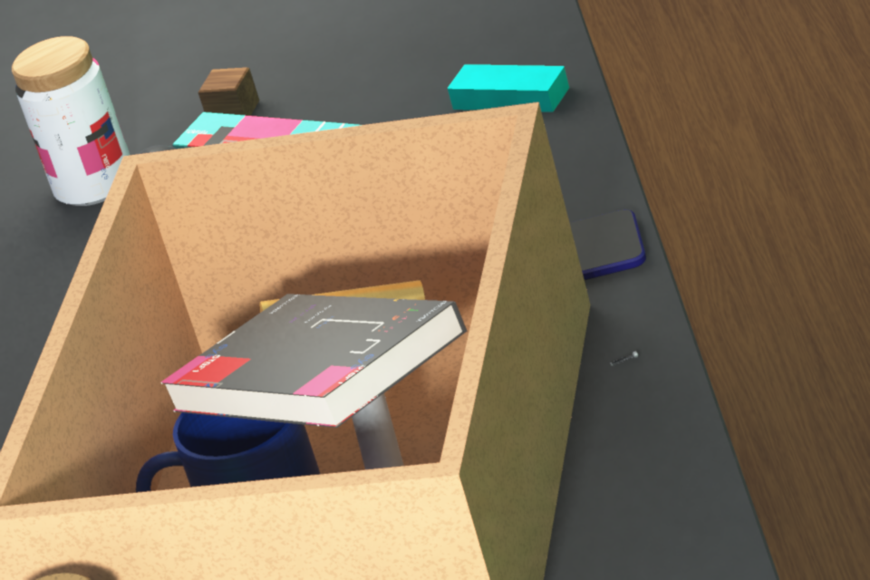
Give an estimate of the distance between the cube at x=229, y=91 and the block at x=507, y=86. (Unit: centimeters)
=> 24 cm
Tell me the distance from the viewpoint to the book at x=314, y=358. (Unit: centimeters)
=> 185 cm
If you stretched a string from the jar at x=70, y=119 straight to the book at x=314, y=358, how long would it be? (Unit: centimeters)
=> 56 cm
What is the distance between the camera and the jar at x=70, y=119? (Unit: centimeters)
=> 234 cm
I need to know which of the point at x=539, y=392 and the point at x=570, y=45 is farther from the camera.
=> the point at x=570, y=45
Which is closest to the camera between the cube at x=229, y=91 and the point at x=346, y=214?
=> the point at x=346, y=214
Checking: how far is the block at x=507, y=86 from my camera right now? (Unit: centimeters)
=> 234 cm
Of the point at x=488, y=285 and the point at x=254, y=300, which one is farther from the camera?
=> the point at x=254, y=300
